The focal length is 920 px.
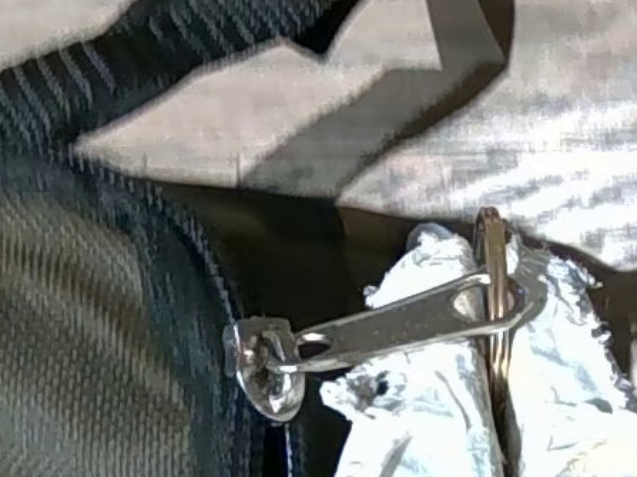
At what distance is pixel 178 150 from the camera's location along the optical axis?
12.47 inches

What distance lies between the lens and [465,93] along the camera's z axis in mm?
281

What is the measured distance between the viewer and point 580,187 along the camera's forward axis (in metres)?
0.267

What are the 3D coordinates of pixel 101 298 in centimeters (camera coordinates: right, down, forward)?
(-2.7, 0.8, 12.0)

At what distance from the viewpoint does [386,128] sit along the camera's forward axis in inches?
11.41

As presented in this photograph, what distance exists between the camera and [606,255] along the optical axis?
0.262 metres

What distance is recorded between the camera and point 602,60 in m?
0.267

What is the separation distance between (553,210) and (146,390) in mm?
180

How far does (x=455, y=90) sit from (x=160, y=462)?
0.192 m

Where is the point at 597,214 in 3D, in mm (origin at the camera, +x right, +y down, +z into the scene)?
(82, -7, 265)

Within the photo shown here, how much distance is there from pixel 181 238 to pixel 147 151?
0.675 feet

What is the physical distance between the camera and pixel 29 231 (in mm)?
125

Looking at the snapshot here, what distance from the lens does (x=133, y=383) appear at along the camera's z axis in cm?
11.8

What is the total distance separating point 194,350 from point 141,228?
0.017 meters

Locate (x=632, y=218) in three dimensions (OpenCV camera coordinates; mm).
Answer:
(91, -6, 261)

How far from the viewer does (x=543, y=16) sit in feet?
0.898
